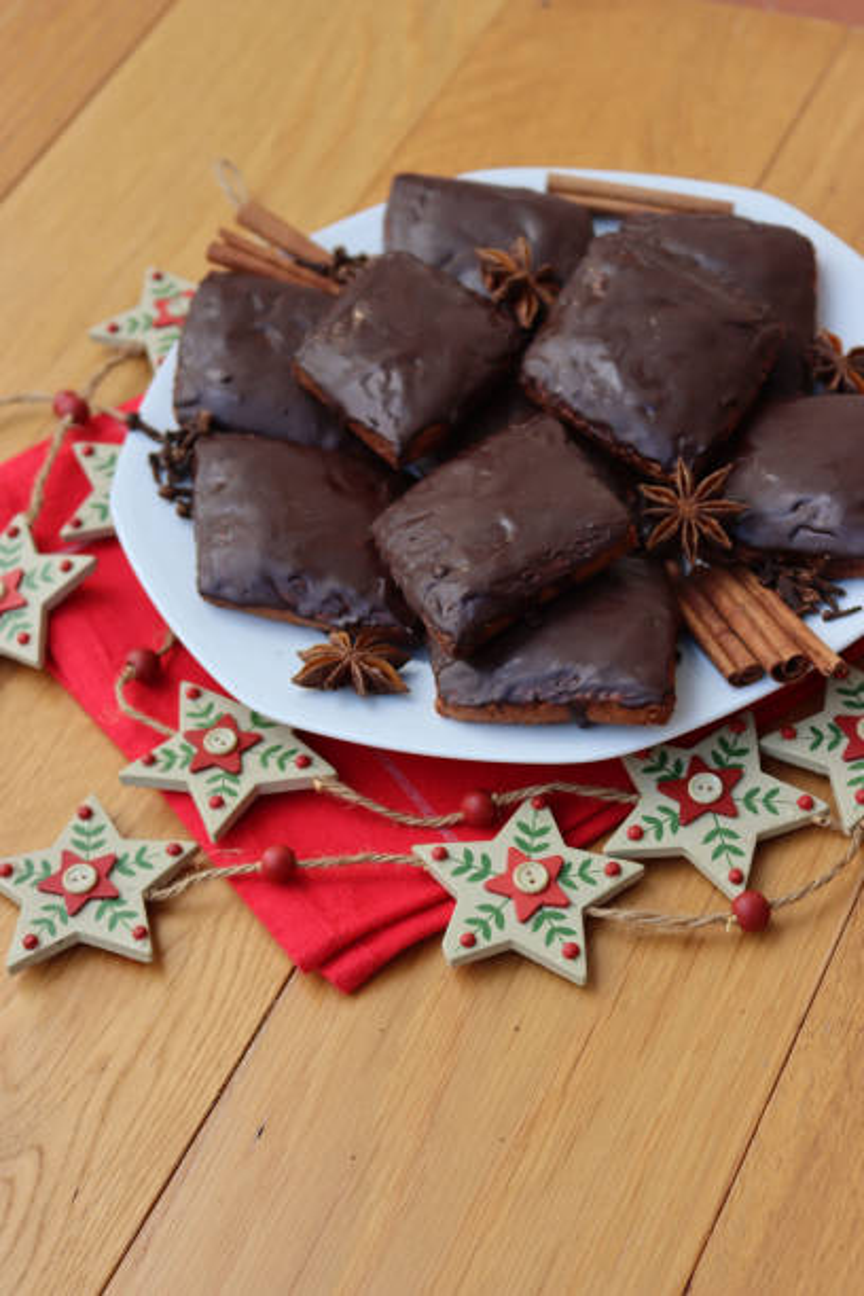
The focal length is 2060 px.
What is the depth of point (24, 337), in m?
0.68
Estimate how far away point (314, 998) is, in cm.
53.8
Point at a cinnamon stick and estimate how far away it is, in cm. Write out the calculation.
Position in the image: (630, 195)
Edge pixels: (547, 185), (733, 210)
Size in the image = √((733 − 547)² + (210 − 185)²) = 188 px
Actual size ≈ 5.9 cm
Distance from the camera = focal length × actual size ÷ size in the image = 2060 × 5.9 ÷ 188 = 64.6 cm
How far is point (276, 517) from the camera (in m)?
0.56
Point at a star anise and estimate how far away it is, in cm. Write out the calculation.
Position in the image: (354, 663)
Edge pixels: (297, 672), (407, 659)
Size in the image = √((407 − 297)² + (672 − 659)²) = 111 px
Actual size ≈ 3.0 cm
Distance from the camera = focal length × actual size ÷ size in the image = 2060 × 3.0 ÷ 111 = 55.7 cm
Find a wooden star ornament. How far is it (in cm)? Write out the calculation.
Position in the image: (524, 892)
Edge pixels: (433, 875), (632, 884)
Size in the image = √((632 − 433)² + (884 − 875)²) = 199 px
Actual size ≈ 5.2 cm
Distance from the camera = focal length × actual size ÷ size in the image = 2060 × 5.2 ÷ 199 = 53.8 cm
